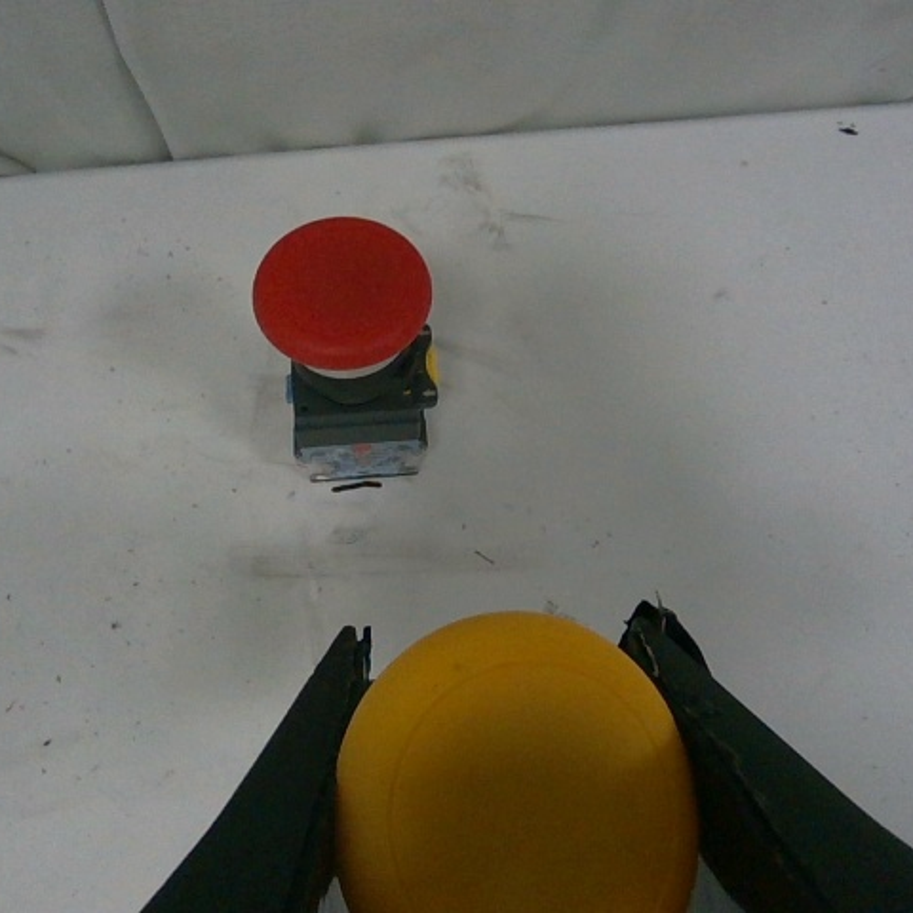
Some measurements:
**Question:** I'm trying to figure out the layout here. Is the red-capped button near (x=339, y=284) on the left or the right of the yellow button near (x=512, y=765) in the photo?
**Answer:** Left

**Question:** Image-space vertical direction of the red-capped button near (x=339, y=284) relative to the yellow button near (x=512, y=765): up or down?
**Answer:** Up

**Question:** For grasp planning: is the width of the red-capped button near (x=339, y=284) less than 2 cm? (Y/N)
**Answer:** N

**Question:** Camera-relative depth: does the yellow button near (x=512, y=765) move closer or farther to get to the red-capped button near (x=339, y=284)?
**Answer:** Farther

